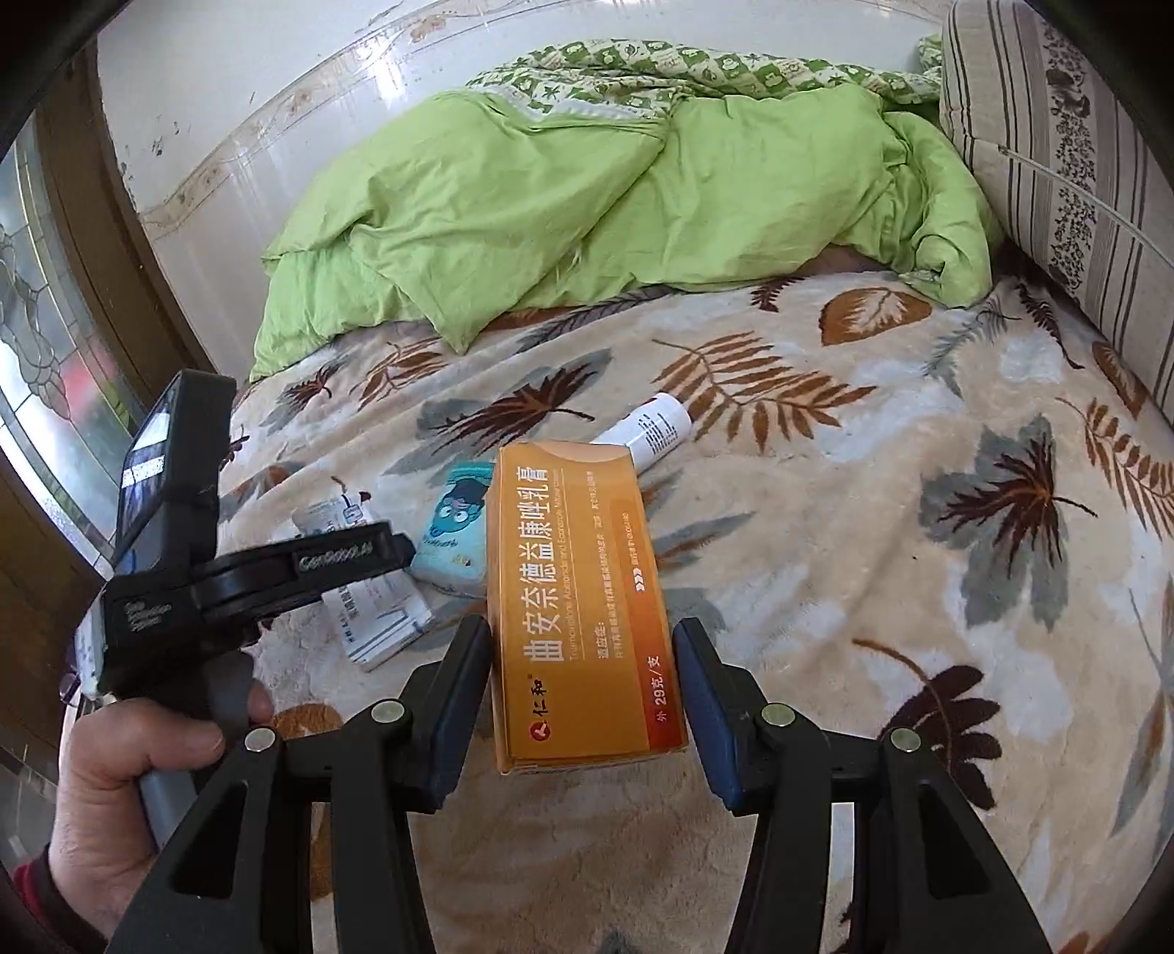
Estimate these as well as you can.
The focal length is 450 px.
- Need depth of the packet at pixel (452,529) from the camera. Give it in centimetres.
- Roughly 23 centimetres.
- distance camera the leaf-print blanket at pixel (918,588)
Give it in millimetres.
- Close to 156 millimetres.
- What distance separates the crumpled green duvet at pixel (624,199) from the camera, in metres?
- Close to 0.41 metres.
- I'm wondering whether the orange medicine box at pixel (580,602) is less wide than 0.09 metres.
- Yep.
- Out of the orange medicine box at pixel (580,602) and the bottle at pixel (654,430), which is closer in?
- The nearer one is the orange medicine box.
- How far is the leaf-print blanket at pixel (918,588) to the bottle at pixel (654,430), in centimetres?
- ~15 centimetres
